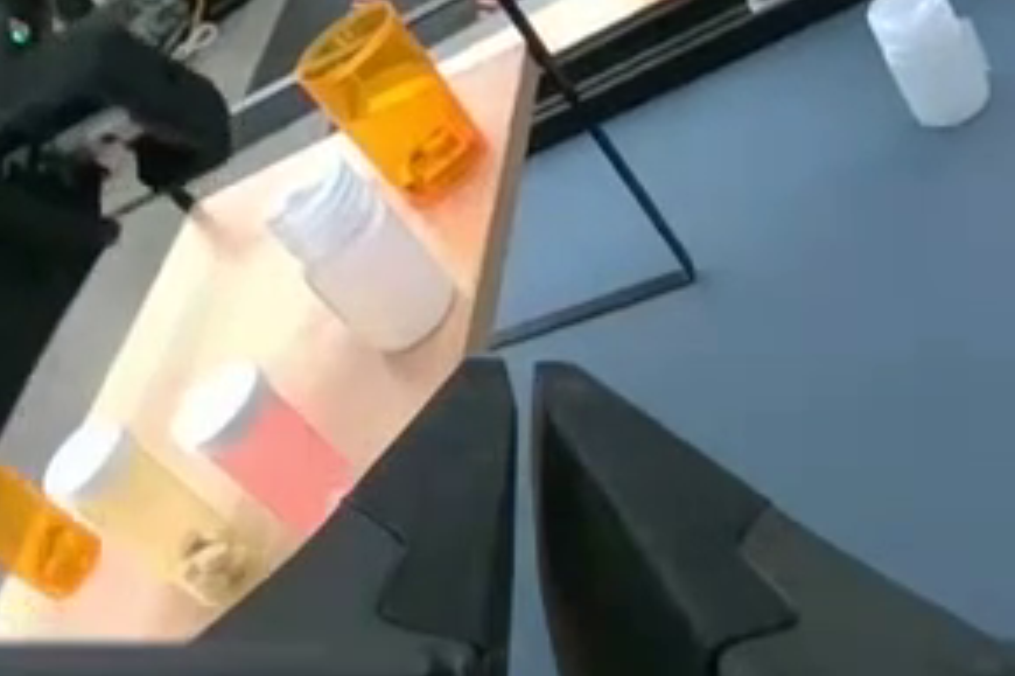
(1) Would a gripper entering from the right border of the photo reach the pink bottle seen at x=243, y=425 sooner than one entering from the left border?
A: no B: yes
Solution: A
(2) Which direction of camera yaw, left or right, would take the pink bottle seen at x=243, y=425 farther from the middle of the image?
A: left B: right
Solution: B
